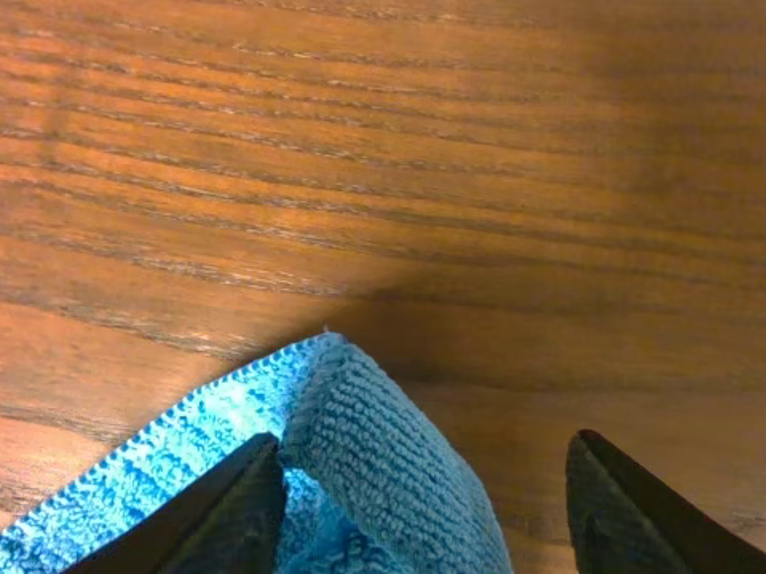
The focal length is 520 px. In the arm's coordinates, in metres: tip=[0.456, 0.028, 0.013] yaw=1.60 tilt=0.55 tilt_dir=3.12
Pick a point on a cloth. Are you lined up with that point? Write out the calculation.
Cloth: pixel (388, 512)
Going straight down, the gripper lands at: (417, 474)
Gap right in the picture ≈ -0.005 m
Gap up in the picture ≈ -0.005 m
Picture right, in the arm's axes = (cos(yaw), sin(yaw)) = (cos(1.60), sin(1.60)) = (-0.029, 1.000)
Picture up, in the arm's axes = (-sin(yaw), cos(yaw)) = (-1.000, -0.029)
Move = gap right × picture right + gap up × picture up = -0.005 × (-0.029, 1.000) + (-0.005) × (-1.000, -0.029) = (0.005, -0.005) m
New position = tip + move = (0.456, 0.028) + (0.005, -0.005) = (0.461, 0.023) m
Distance to move = √(0.005² + (-0.005)²) = 0.007 m
Lined up (within 0.02 m)? 0.007 < 0.02, so yes
